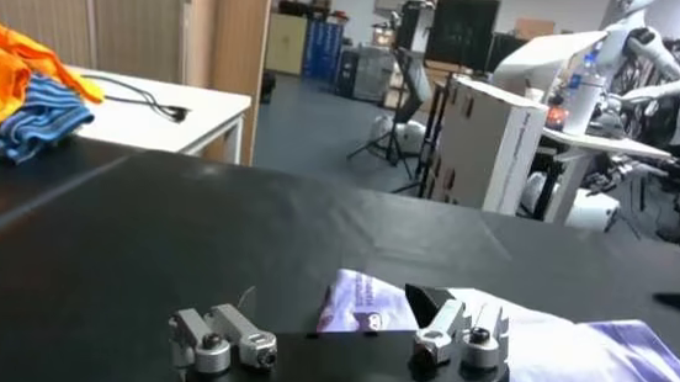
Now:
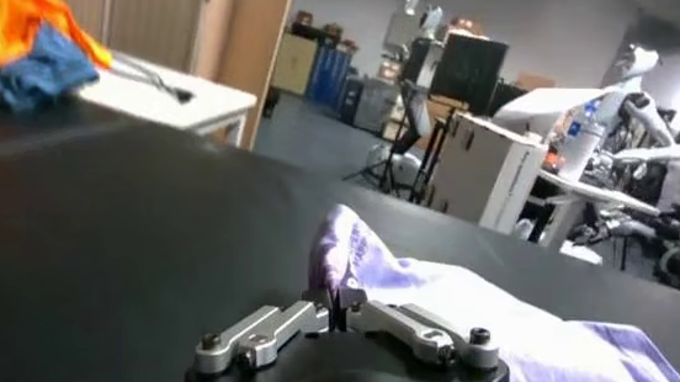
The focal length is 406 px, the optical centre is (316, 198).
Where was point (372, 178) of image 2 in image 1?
[378, 150]
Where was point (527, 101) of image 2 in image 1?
[526, 53]
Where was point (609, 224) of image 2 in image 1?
[622, 169]
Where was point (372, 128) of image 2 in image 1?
[372, 98]
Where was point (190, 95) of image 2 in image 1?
[184, 110]
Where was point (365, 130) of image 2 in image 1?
[365, 100]
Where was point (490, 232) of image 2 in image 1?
[495, 214]
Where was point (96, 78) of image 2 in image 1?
[92, 117]
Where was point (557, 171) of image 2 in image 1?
[561, 128]
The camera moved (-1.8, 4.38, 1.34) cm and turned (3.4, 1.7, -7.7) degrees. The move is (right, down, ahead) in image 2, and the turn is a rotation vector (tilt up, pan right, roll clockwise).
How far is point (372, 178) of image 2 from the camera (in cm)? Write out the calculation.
Same point in image 1: (378, 150)
Lens distortion: small
Corrected for the turn = (378, 150) rotated by (-3.4, -1.7, 7.7) degrees = (370, 182)
Shift in y = 182 - 178 = 4 px, too small to triangulate
Depth by eye: about 390.6 cm
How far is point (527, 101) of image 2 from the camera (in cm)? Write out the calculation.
Same point in image 1: (526, 53)
Lens distortion: small
Corrected for the turn = (526, 53) rotated by (-3.4, -1.7, 7.7) degrees = (523, 109)
Shift in y = 109 - 101 = 8 px, too small to triangulate
Depth by eye: about 268.6 cm
